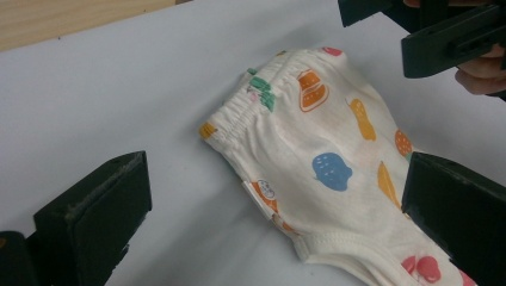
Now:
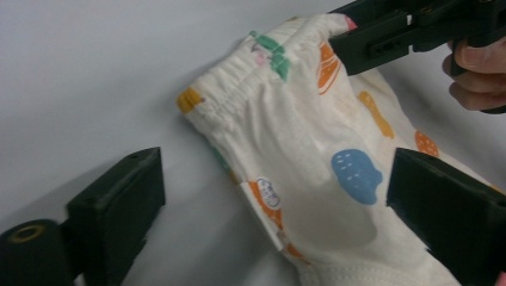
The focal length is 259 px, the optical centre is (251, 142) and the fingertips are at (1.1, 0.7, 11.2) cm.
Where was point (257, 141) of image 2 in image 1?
[254, 154]
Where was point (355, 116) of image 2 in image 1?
[336, 127]
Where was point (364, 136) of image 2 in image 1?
[342, 142]
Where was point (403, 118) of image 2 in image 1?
[389, 119]
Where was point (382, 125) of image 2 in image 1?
[365, 129]
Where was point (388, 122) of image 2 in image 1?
[373, 125]
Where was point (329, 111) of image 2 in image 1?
[312, 126]
